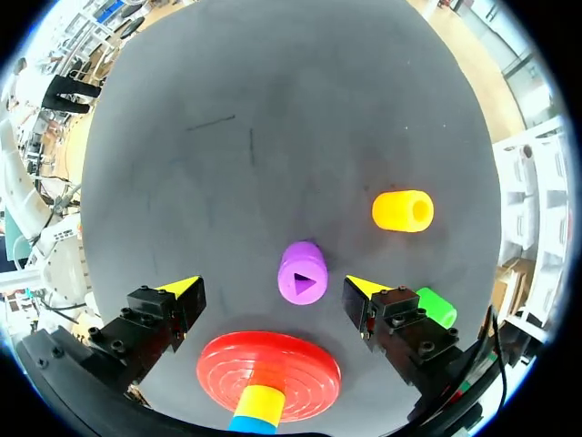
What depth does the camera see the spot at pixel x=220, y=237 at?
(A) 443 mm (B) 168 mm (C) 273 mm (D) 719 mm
B

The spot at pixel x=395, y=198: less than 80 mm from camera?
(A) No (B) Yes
A

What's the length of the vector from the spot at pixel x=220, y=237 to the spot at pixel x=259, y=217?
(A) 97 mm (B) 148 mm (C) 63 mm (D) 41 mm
D

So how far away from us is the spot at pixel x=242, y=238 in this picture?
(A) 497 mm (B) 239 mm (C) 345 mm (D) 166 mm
D

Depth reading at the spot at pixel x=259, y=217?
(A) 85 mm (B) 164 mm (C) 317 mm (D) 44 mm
B

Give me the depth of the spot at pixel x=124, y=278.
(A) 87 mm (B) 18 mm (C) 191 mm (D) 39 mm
C

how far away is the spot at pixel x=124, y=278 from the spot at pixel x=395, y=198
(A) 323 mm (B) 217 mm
A

